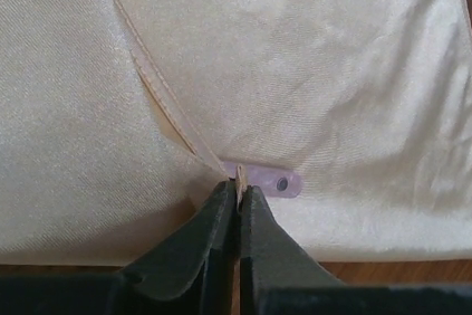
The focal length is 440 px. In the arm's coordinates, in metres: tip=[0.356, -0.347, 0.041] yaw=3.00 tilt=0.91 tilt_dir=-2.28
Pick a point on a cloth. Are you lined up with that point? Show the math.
Cloth: at (126, 20)
Going straight down, the gripper lands at: (205, 179)
Gap right in the picture ~ -0.030 m
Gap up in the picture ~ 0.058 m
Picture right, in the arm's axes = (cos(yaw), sin(yaw)) = (cos(3.00), sin(3.00)) = (-0.990, 0.141)
Picture up, in the arm's axes = (-sin(yaw), cos(yaw)) = (-0.141, -0.990)
Move = gap right * picture right + gap up * picture up = -0.030 * (-0.990, 0.141) + 0.058 * (-0.141, -0.990) = (0.022, -0.062) m
New position = tip + move = (0.356, -0.347) + (0.022, -0.062) = (0.378, -0.409) m
Length of the move = sqrt(0.022**2 + (-0.062)**2) = 0.066 m
Lined up (within 0.02 m)? 0.066 >= 0.02, so no
